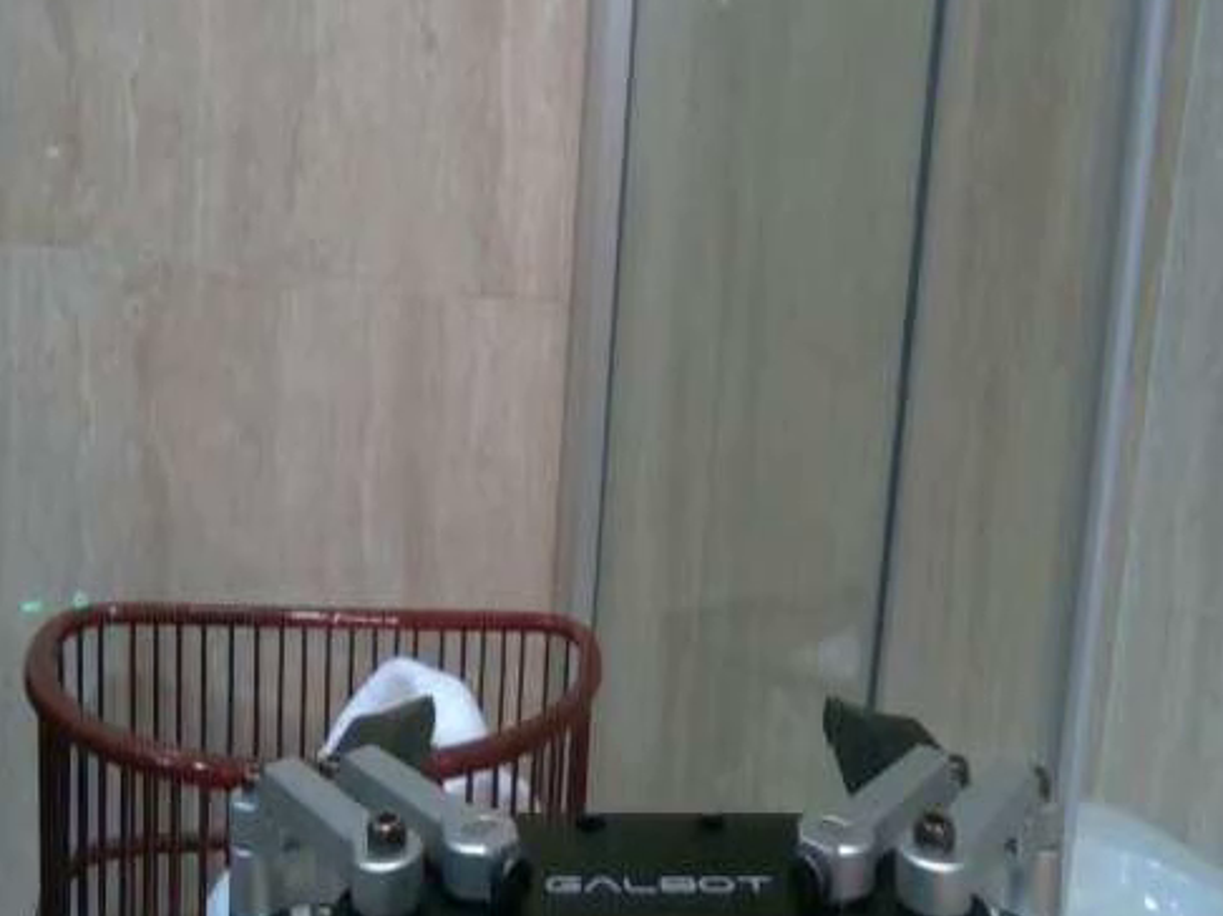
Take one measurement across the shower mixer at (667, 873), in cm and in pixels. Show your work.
True size ~ 16.6 cm
Edge pixels: (230, 873), (1060, 873)
Size in pixels = 1060 - 230 = 830 px
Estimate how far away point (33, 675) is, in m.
0.52
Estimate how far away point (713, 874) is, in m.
0.14
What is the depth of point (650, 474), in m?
0.72
